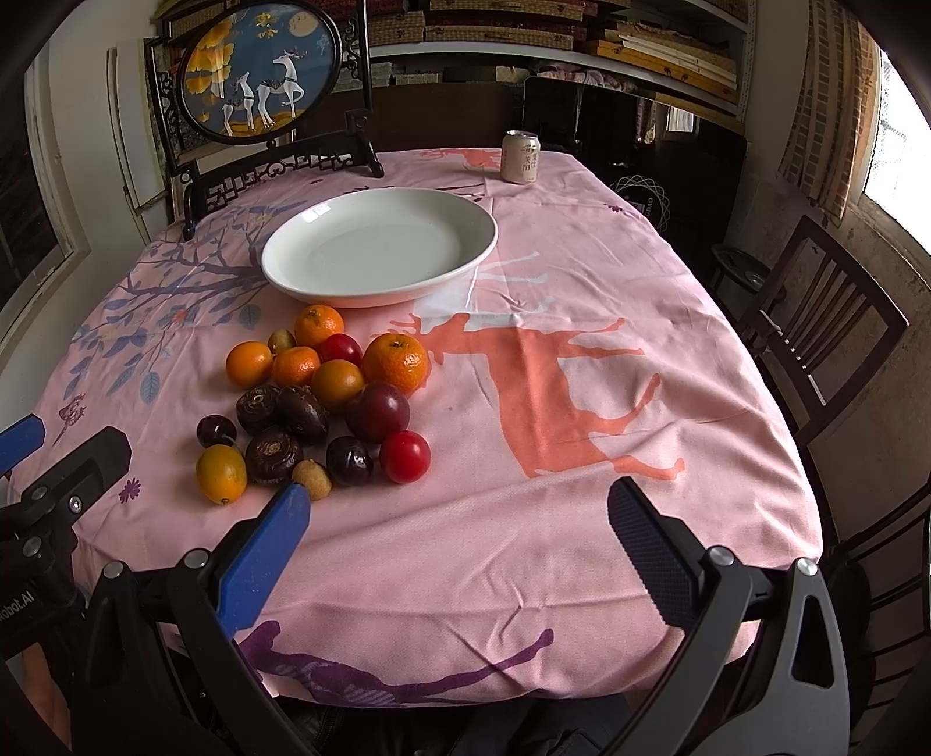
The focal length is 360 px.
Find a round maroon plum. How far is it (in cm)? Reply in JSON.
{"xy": [379, 410], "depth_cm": 20.9}
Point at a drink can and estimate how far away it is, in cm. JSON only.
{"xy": [522, 145], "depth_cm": 49.1}
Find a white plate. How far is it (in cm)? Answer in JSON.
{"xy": [370, 248], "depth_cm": 37.8}
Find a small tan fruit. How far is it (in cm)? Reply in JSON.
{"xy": [308, 473], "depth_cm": 19.0}
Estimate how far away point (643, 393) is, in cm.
24.9
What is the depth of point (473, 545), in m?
0.178
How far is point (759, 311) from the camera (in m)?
0.614
